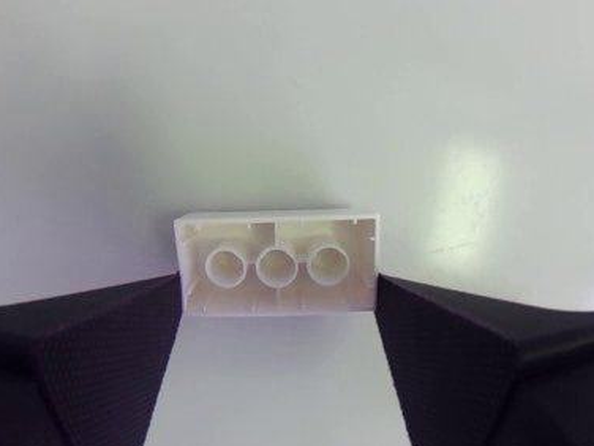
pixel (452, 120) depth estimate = 12.9 cm
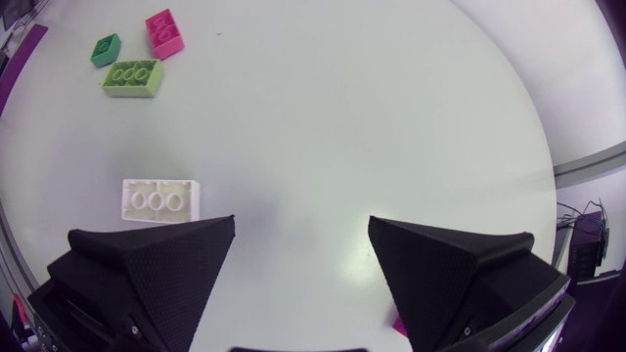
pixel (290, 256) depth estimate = 16.7 cm
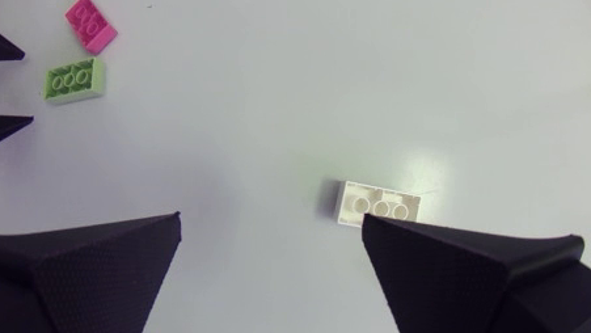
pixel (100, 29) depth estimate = 21.1 cm
